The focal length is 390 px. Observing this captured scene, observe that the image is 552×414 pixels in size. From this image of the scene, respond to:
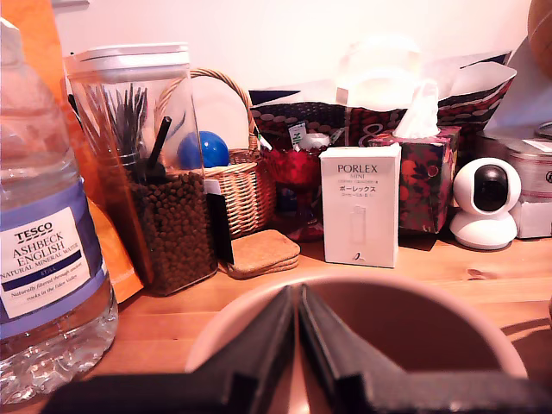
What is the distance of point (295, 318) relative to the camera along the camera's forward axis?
0.379 ft

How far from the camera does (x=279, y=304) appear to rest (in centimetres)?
11.3

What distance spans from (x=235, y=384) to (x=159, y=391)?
0.036 feet

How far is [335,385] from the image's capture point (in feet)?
0.244

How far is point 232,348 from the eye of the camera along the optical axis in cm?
8.9

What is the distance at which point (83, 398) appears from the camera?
0.179 ft

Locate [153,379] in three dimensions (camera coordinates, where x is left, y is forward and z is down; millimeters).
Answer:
(19, 58, 26)

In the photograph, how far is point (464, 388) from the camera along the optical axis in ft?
0.176

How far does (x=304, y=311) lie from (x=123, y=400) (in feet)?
0.205

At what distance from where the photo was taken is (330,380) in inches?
3.08

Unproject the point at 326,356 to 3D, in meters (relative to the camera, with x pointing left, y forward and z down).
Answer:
(-0.010, 0.085, 0.033)

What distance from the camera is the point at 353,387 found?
61mm

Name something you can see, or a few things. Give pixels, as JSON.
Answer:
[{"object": "pale bowl", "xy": [405, 315]}]
